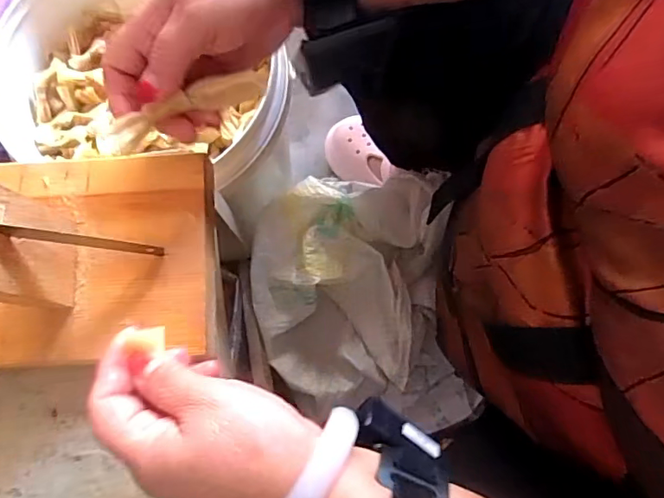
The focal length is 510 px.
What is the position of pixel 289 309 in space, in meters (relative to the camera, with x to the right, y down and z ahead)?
(-0.051, 0.074, 0.615)

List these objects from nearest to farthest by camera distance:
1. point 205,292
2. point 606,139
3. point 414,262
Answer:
1. point 606,139
2. point 205,292
3. point 414,262

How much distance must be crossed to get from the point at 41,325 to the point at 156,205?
0.105m

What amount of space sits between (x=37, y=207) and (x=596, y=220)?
302mm

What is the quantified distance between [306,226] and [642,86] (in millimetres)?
439

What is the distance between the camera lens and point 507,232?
1.002 feet

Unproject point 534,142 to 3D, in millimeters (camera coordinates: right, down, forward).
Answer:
(122, -64, 303)

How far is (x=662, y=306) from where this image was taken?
0.662 feet

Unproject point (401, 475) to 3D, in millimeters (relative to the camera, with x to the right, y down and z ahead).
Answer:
(33, 107, 239)

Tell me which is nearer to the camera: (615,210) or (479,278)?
(615,210)

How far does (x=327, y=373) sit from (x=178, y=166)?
0.357m

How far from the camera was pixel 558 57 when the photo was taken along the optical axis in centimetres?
25.3

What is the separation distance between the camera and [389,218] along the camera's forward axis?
1.851 ft

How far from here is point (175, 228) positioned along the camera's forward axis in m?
0.343

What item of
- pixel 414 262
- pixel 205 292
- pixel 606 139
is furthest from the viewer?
pixel 414 262

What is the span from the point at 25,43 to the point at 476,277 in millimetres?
551

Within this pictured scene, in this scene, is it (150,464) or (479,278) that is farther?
(479,278)

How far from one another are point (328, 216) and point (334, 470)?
374 millimetres

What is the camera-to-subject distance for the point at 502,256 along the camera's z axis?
0.306 metres

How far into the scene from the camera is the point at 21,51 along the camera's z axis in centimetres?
57.1

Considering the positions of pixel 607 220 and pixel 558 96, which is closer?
pixel 607 220

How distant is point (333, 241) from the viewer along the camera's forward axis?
58.5 centimetres

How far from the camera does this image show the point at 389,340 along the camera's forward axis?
1.842 ft
